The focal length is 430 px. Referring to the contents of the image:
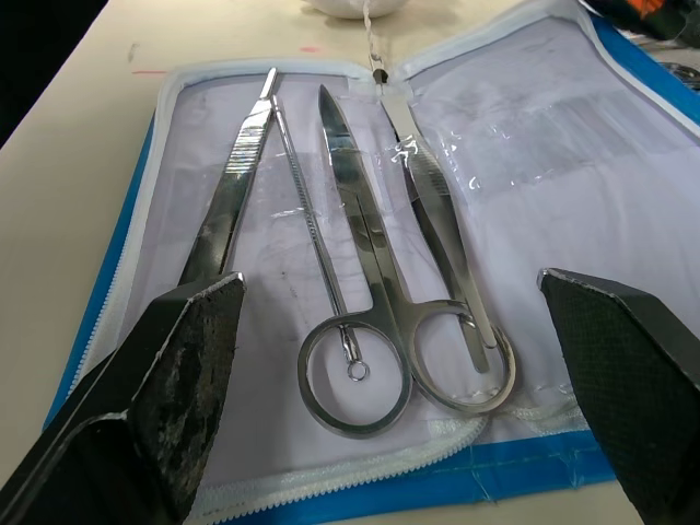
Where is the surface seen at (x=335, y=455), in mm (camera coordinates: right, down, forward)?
(-3, 36, 80)

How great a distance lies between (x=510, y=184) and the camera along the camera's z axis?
0.122 m

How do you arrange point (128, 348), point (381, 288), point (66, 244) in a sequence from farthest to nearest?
1. point (66, 244)
2. point (381, 288)
3. point (128, 348)

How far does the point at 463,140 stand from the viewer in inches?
5.41

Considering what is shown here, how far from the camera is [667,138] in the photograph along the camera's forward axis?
123 millimetres

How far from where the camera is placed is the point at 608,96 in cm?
13.8

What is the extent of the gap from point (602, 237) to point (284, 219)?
0.083 metres

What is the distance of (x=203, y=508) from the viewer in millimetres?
76

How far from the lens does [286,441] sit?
84 millimetres

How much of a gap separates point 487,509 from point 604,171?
0.093 meters

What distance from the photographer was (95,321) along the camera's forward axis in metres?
0.108

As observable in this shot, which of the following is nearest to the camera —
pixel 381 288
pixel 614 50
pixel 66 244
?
pixel 381 288

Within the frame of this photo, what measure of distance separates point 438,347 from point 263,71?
0.142 metres

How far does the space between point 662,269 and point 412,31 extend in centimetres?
17.5

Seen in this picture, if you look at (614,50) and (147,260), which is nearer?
(147,260)

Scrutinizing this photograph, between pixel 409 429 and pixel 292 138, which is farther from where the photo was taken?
pixel 292 138

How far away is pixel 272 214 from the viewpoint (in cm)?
12.3

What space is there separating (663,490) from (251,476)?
66 mm

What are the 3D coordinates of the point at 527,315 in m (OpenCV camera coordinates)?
(0.040, 0.013, 0.097)

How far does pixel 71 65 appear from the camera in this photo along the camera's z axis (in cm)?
21.8

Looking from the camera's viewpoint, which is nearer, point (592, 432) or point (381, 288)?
point (592, 432)

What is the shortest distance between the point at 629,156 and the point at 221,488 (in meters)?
0.131

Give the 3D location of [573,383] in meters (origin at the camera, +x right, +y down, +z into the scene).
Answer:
(0.043, 0.024, 0.083)
